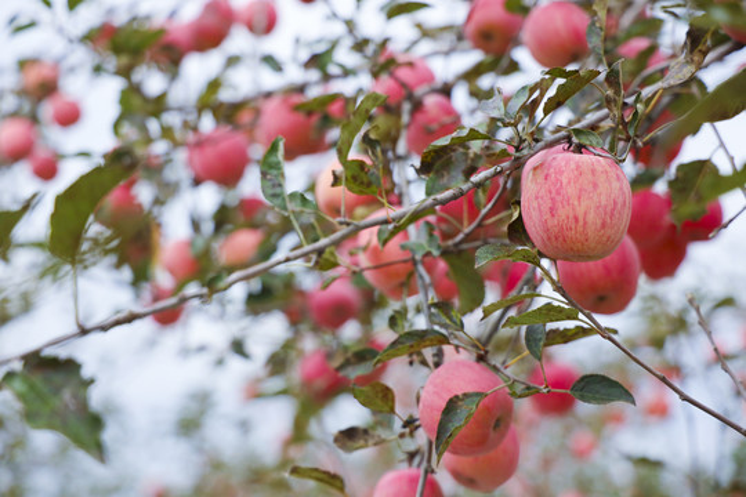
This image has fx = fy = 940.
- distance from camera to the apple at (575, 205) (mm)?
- 610 mm.
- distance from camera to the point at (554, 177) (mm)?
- 615 mm.
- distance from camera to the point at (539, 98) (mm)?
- 650 mm.
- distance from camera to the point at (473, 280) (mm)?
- 816 mm.
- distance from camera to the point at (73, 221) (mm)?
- 747 mm.
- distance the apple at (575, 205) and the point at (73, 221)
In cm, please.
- 40 cm.
